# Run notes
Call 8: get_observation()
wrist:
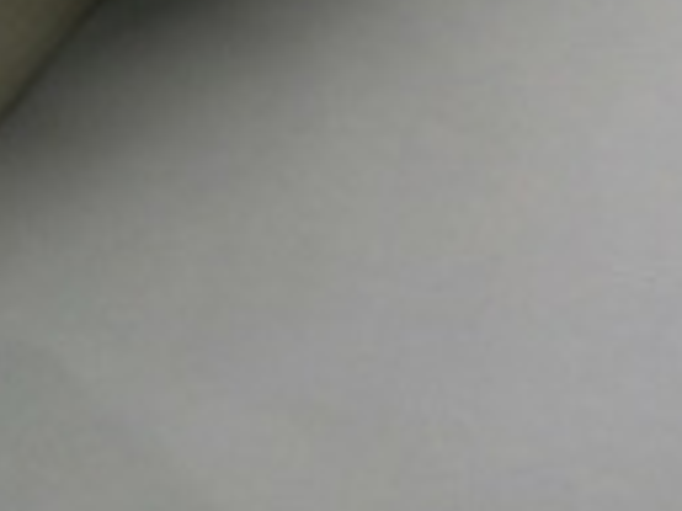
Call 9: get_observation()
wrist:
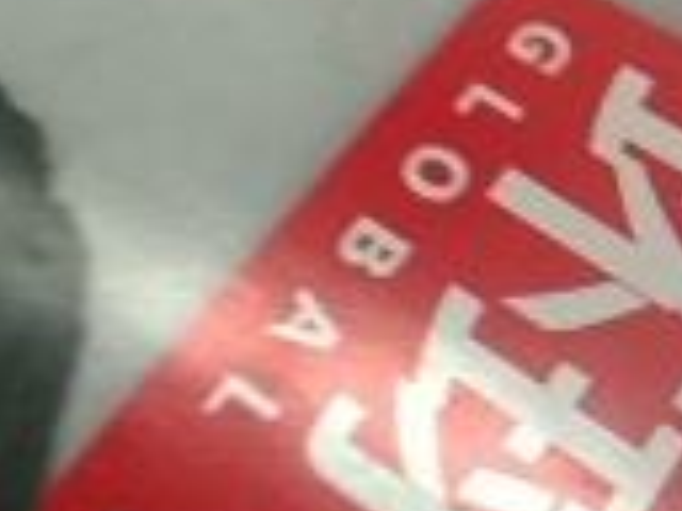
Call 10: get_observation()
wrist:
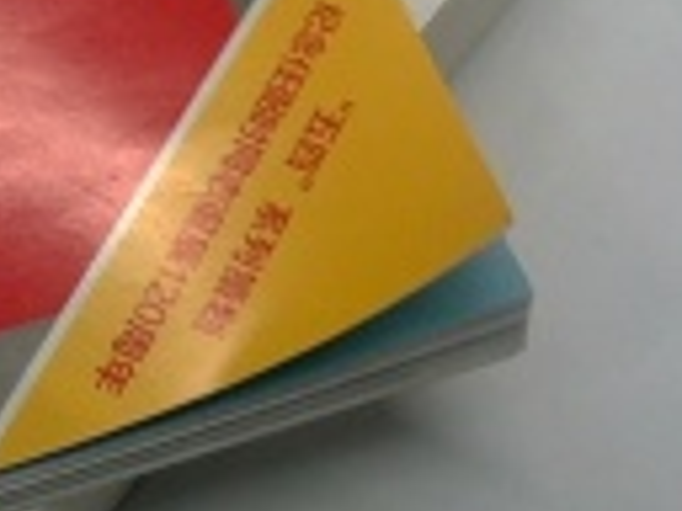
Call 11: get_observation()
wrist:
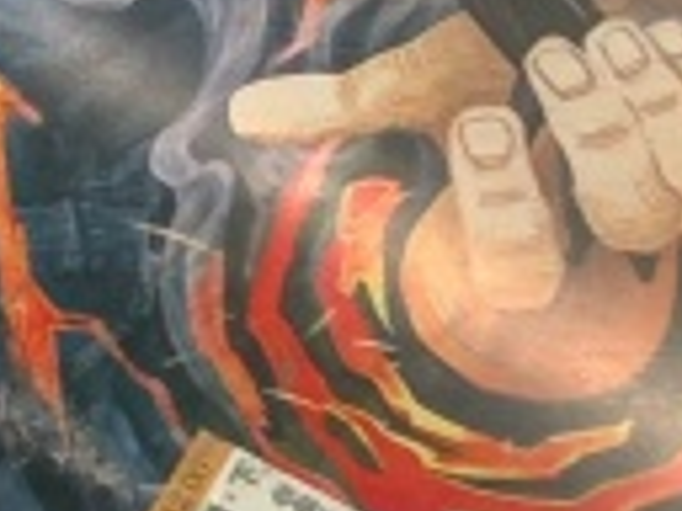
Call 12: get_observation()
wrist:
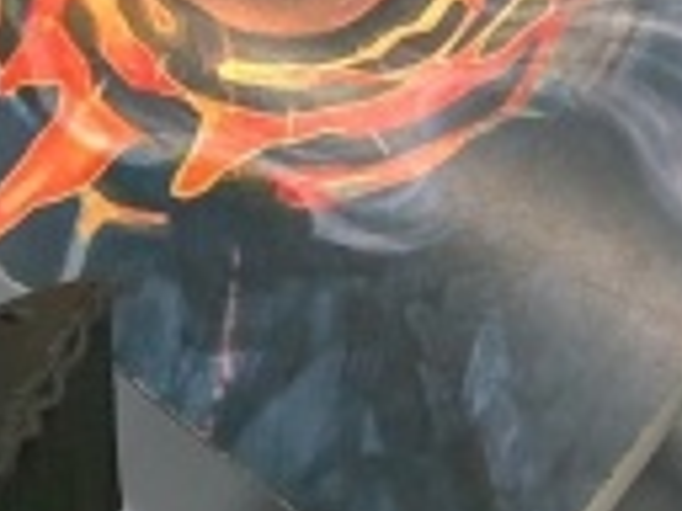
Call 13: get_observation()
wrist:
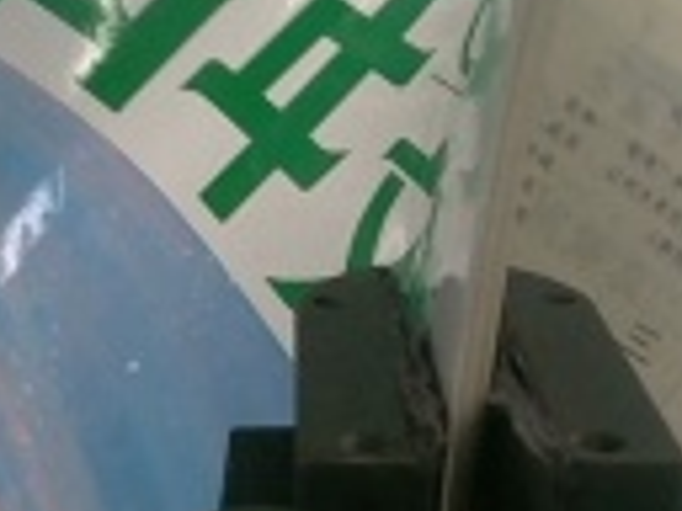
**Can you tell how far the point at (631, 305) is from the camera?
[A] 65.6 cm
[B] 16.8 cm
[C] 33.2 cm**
[B]

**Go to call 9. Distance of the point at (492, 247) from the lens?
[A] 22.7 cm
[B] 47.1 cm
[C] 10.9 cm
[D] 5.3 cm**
[C]

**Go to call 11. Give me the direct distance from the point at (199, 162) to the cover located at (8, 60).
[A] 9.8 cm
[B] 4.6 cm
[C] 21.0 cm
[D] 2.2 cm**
[D]

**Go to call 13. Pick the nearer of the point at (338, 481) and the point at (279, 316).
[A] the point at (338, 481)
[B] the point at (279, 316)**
[A]

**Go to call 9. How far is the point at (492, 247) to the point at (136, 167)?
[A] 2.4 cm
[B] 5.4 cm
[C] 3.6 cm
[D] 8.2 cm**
[C]

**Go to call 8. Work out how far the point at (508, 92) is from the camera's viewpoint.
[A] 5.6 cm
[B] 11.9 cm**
[B]

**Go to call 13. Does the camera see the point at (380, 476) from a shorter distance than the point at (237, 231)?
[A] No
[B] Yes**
[B]

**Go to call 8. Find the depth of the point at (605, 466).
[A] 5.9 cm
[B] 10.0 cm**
[B]

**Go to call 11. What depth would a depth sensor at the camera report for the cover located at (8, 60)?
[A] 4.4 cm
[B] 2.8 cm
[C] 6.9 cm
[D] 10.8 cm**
[D]

